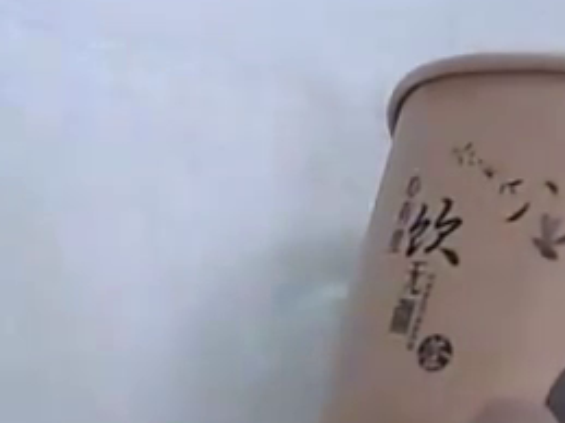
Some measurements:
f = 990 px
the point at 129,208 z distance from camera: 0.205 meters
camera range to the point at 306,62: 0.217 meters
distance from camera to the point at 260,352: 0.190 meters
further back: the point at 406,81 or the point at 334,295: the point at 334,295
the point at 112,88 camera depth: 0.217 meters
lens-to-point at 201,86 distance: 0.216 meters
